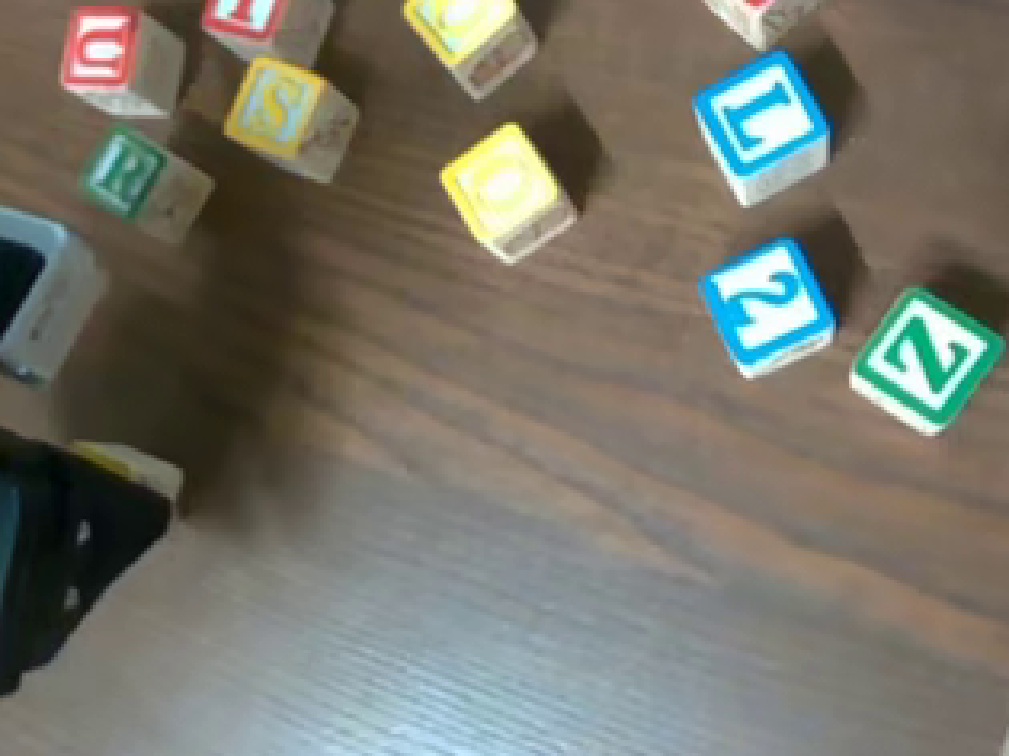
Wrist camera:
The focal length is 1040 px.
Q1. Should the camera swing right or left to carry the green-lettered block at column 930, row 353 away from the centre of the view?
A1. left

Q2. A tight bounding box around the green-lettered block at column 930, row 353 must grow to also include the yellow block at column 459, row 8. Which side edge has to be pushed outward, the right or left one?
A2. left

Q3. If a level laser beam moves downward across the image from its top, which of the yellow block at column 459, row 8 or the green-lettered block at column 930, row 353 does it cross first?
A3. the yellow block

